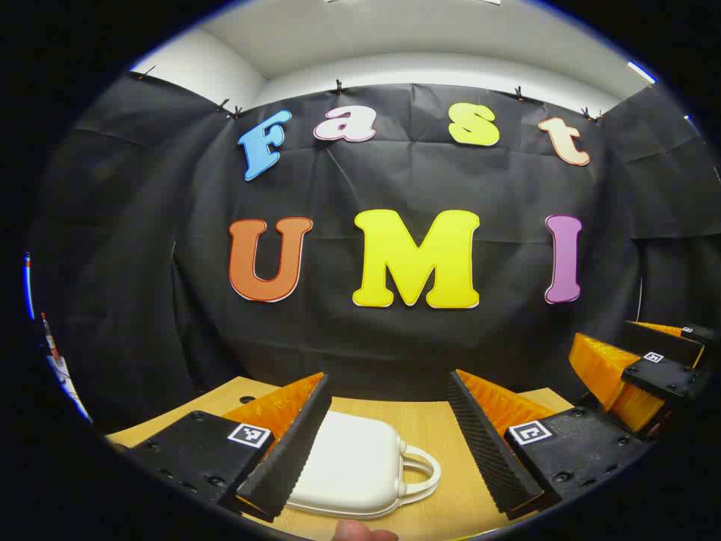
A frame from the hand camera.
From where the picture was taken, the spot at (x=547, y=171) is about 536 millimeters away.
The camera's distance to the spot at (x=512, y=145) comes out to 572 millimeters.
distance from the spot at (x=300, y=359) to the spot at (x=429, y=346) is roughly 382 millimeters
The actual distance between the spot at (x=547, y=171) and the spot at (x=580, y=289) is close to 457 millimeters.
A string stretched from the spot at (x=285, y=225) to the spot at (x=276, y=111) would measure 574 millimeters.
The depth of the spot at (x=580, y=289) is 503 millimeters.
